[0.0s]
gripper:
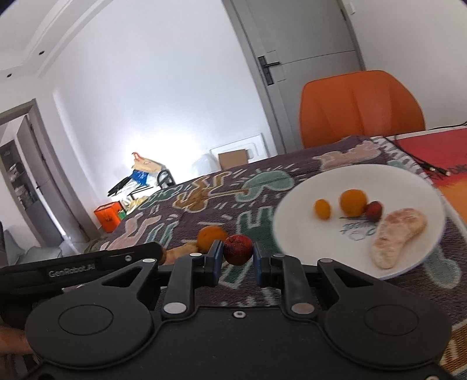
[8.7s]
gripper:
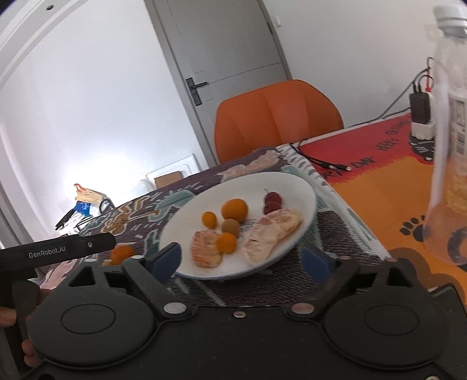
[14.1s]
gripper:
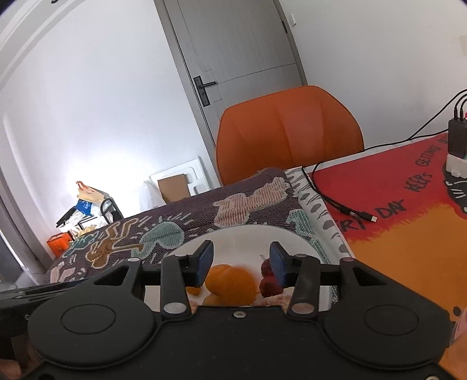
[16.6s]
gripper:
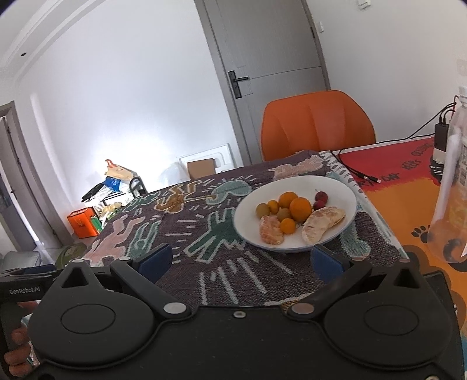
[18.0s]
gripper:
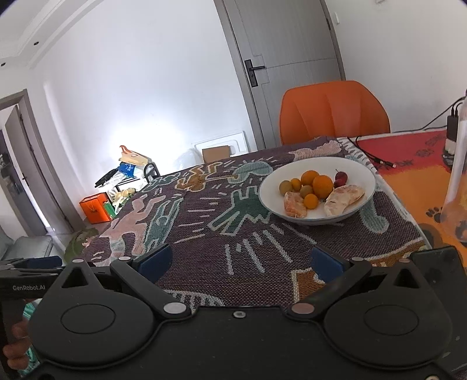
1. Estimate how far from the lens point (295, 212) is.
336 millimetres
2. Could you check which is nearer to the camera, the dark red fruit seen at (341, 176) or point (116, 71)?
the dark red fruit seen at (341, 176)
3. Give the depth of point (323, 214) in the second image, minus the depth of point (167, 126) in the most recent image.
-1609 millimetres
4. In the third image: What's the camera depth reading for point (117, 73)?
1335 millimetres
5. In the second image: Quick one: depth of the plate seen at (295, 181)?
289 millimetres
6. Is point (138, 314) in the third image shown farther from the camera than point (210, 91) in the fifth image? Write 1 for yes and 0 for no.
0
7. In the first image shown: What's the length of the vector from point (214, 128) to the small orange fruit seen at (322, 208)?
1612 millimetres
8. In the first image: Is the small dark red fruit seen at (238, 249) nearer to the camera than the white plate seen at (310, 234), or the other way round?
the small dark red fruit
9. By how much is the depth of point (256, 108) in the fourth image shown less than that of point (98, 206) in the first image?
703 millimetres
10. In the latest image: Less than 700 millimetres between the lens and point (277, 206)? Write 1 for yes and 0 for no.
1
